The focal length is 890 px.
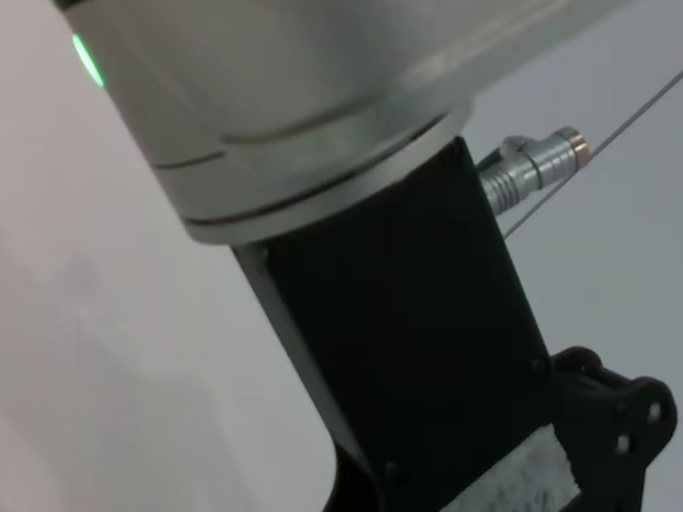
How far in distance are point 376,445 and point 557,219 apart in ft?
1.187

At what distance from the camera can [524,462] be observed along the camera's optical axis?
139 mm

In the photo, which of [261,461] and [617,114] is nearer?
[261,461]

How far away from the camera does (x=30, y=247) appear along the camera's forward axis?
27.5 cm

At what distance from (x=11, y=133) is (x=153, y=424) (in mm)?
102

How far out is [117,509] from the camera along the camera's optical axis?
255 mm

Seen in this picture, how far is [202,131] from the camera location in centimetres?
10.5

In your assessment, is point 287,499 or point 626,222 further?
point 626,222

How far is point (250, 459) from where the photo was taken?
0.300 meters

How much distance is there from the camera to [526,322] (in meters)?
0.133

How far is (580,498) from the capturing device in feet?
0.473

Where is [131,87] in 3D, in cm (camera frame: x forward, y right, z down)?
(10.7, -2.5, -2.0)

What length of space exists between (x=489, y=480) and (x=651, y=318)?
0.316 metres

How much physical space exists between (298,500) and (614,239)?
0.226 m

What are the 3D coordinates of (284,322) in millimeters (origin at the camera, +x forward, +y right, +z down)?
(123, -8, 9)

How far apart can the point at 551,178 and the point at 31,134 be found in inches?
8.10

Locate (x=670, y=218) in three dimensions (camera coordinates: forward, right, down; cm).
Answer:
(42.7, 16.0, -1.8)

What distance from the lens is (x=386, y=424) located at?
0.128m

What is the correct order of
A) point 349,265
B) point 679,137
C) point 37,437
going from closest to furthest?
1. point 349,265
2. point 37,437
3. point 679,137

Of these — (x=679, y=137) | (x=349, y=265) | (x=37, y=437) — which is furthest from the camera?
(x=679, y=137)

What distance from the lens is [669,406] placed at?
147mm

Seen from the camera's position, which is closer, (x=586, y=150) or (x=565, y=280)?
(x=586, y=150)

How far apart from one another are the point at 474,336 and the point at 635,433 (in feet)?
0.121
